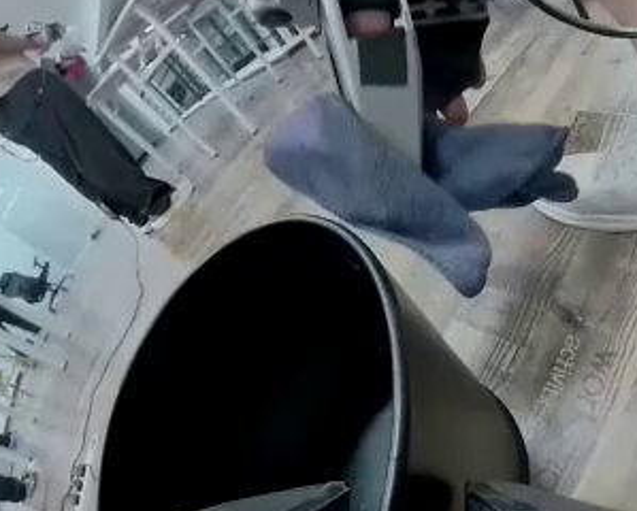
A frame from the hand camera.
From where the picture was taken, the cloth at (388,190) is about 14.0 cm away.
From the viewpoint of this photo, the spot at pixel (463,141) is 14.4 cm away.
From where the picture was taken, the spot at pixel (429,133) is about 15.0 cm away.
The distance from the camera to the spot at pixel (301,79) is 175.3 cm.
Of the spot at pixel (557,194) and the spot at pixel (484,92), the one with the larger depth is the spot at pixel (484,92).
Between the spot at pixel (586,96) and the spot at pixel (548,429), the object deeper in the scene is the spot at pixel (586,96).
